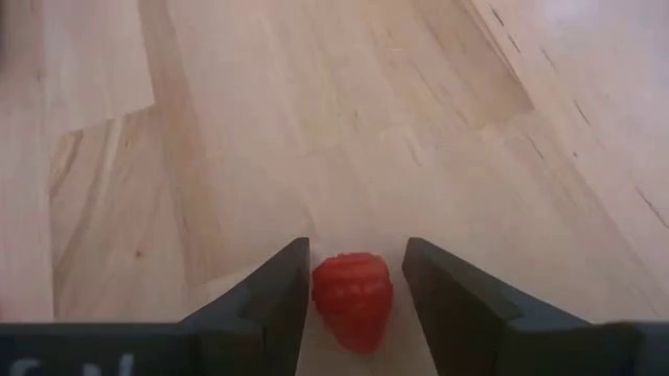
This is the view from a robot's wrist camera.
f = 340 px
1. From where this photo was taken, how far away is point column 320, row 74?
13.5 cm
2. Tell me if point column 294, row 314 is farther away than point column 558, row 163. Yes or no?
No
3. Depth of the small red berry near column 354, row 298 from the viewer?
9.2 cm
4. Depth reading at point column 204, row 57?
14.2 cm
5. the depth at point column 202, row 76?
13.8 cm
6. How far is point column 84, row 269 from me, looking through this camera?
11.3 cm
